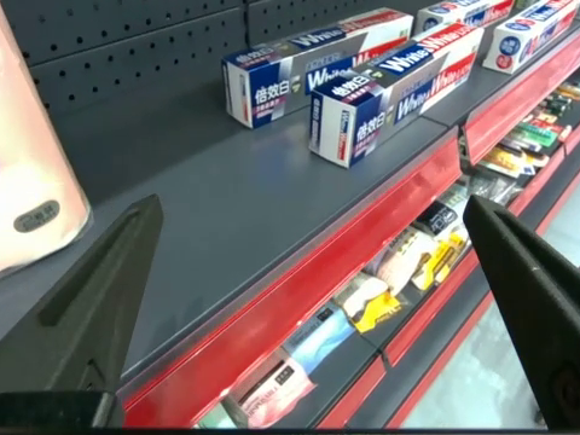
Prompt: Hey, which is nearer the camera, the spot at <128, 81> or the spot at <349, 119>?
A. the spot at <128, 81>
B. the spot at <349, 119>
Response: B.

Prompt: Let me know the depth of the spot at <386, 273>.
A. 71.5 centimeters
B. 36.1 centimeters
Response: A.

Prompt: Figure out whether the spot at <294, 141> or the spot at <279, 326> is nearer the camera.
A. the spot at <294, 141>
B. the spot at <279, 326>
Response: B.

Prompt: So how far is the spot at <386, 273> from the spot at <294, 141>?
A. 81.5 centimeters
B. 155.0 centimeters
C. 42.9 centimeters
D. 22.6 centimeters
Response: C.

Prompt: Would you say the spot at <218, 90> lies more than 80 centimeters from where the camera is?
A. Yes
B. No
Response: B.

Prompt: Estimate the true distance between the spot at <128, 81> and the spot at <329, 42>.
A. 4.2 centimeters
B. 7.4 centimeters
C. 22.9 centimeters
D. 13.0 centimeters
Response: C.

